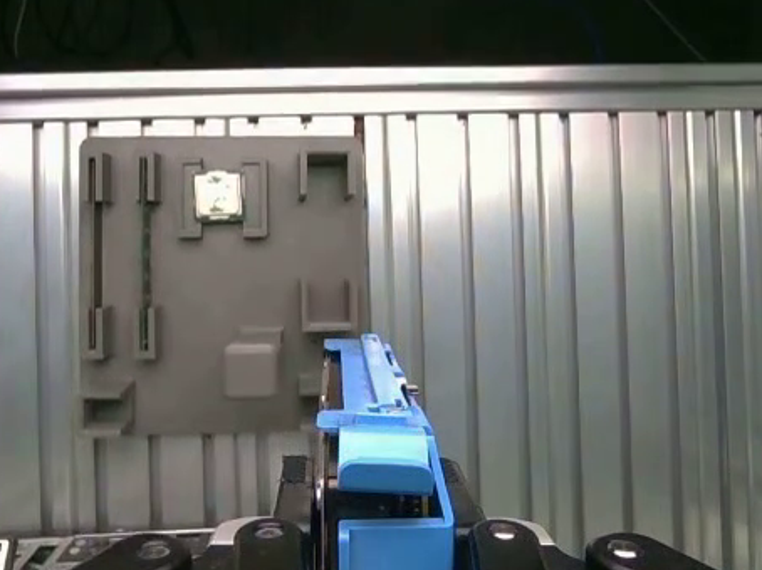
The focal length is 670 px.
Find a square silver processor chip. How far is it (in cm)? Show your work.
Location: (220, 196)
Edge pixels: (219, 171), (219, 220)
Span in the image = 220 − 171 = 49 px
Physical span ≈ 3.5 cm
Depth = focal length × physical span / span in the image = 670 × 3.5 / 49 = 47.9 cm
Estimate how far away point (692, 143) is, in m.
0.519
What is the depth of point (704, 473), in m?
0.512
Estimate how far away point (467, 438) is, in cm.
50.2
